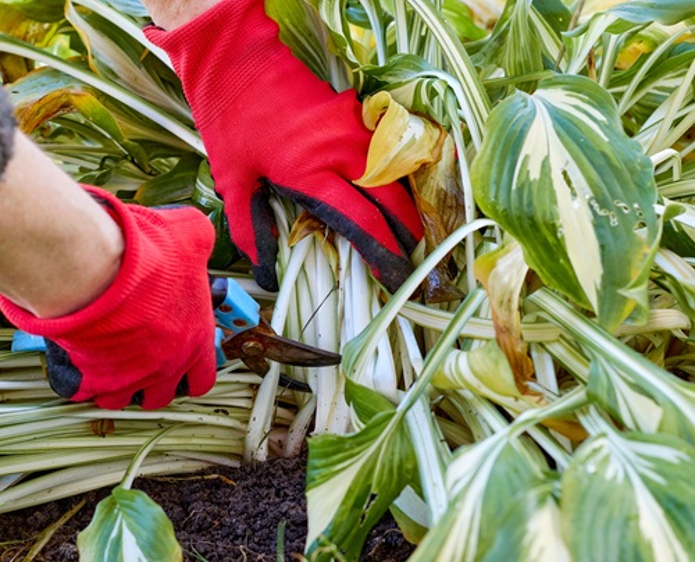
approx. length of the pruning shears seen at (236, 335) - 20.5 cm
the shear blade seen at (274, 349) measured length - 7.5 cm
farther from lens, the yellow leaf seen at (439, 217) or the green and white striped leaf seen at (571, 194) - the yellow leaf
estimated 3D distance, the green and white striped leaf seen at (571, 194) to the shear blade seen at (274, 349) - 22.9 cm
